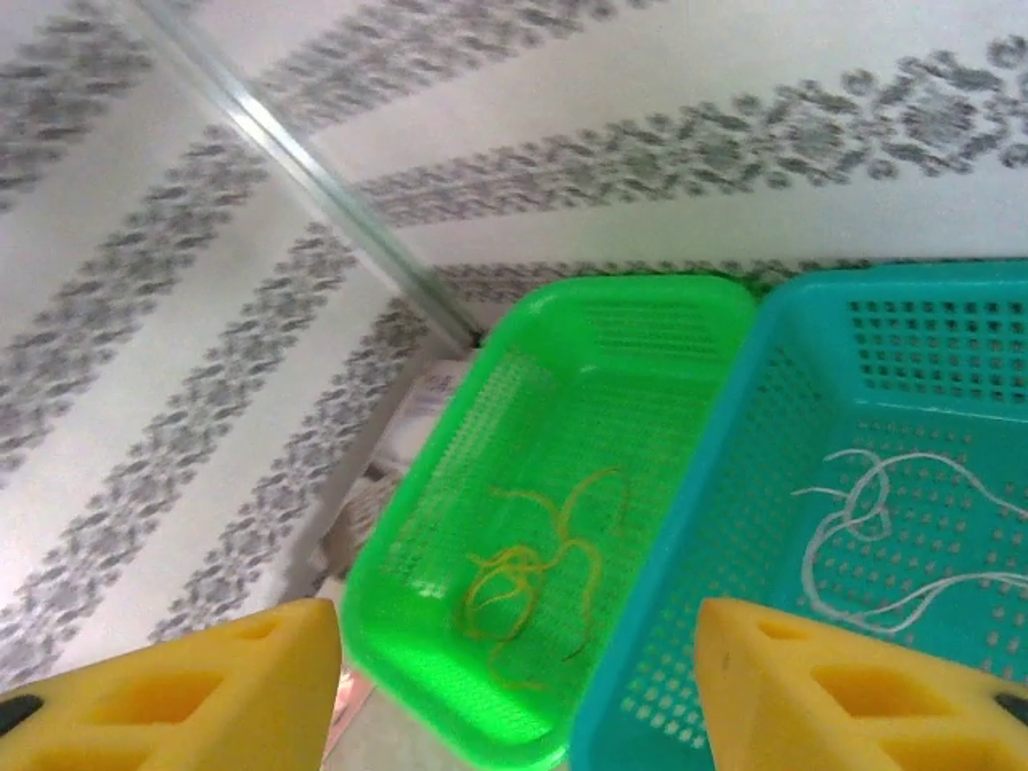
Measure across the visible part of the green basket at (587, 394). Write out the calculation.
Real span: about 37.3 cm
Edges: (432, 724), (626, 276)
Span in pixels = sqrt((626 - 432)^2 + (724 - 276)^2) = 488 px
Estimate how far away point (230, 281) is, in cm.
65.9
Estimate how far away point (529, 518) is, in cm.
57.6
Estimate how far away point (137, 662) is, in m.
0.070
